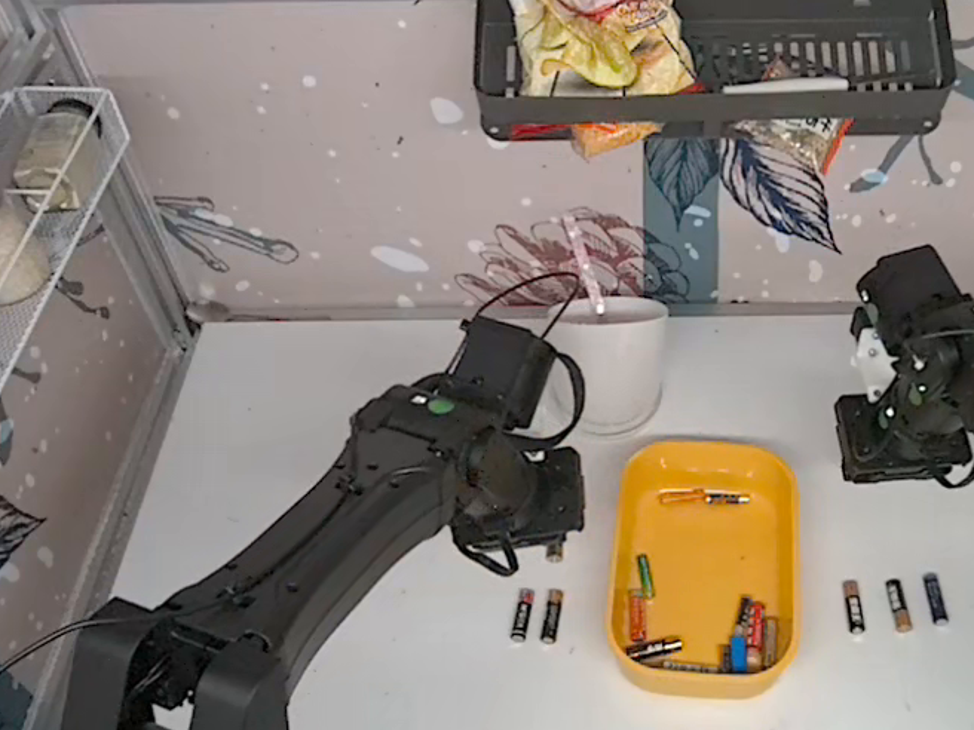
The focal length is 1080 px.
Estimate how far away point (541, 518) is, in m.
0.81
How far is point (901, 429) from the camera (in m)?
0.81
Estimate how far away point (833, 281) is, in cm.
125.7
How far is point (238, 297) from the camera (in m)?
1.26
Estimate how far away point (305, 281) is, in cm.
125.1
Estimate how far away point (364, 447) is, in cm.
62.6
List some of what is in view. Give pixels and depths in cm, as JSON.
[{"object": "pink straw", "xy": [588, 284], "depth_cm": 109.9}]
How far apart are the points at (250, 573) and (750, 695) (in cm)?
53.4
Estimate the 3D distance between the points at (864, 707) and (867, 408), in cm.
26.9
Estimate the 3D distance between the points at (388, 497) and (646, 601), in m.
0.45
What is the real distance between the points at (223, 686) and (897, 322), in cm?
52.0
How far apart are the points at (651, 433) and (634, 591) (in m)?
0.19
